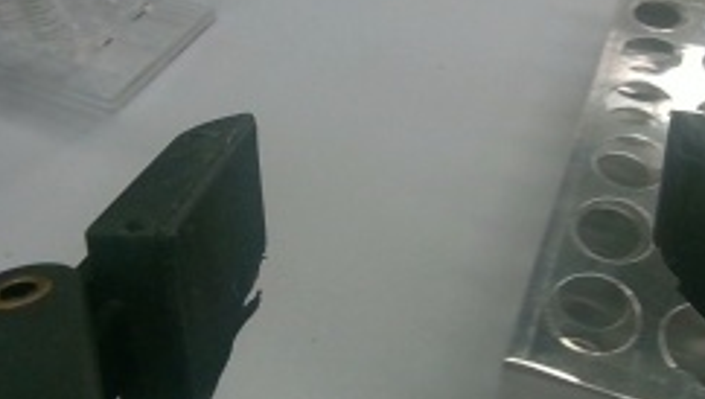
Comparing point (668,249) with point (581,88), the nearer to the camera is point (668,249).
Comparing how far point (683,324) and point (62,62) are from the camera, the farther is point (62,62).
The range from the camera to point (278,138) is 28.2 centimeters.
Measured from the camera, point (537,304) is 13.5 centimeters away.
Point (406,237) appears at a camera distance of 24.1 centimeters.
